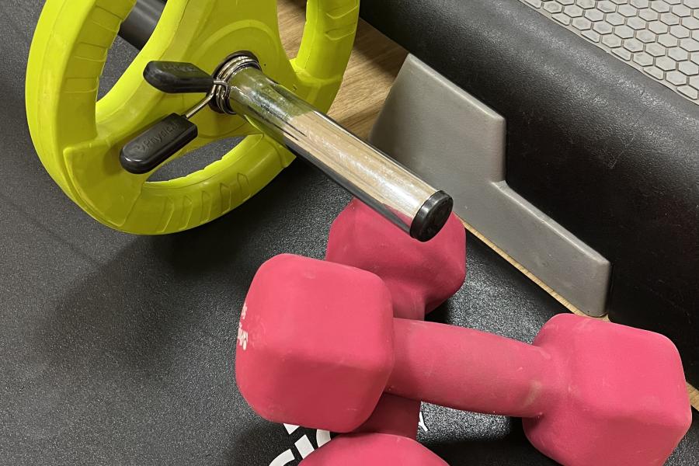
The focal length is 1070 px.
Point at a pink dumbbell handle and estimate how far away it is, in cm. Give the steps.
Position in the image: (471, 370)
Opposite edges: (394, 354), (554, 388)
Size in the image = sqrt((554 - 394)**2 + (388 - 354)**2) = 164 px
Physical size ~ 8.8 cm
Depth = focal length * physical size / size in the image = 1070 * 8.8 / 164 = 57.4 cm
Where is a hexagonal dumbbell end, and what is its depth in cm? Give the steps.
Position in the image: (314, 342)
Opposite edges: (310, 259), (318, 426)
Size in the image = sqrt((318 - 310)**2 + (426 - 259)**2) = 167 px
Physical size ~ 8.5 cm
Depth = focal length * physical size / size in the image = 1070 * 8.5 / 167 = 54.5 cm
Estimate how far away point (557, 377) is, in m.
0.586
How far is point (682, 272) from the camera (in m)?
0.630
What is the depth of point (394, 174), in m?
0.577
